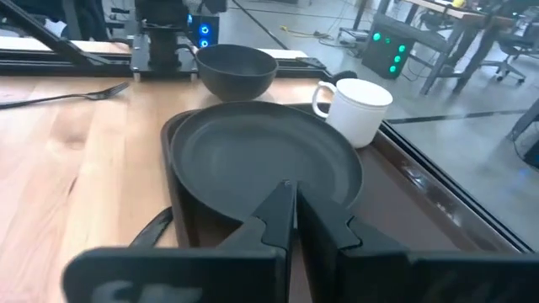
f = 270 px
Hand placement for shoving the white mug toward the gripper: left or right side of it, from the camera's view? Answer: Right.
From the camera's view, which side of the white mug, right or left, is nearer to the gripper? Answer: Left.
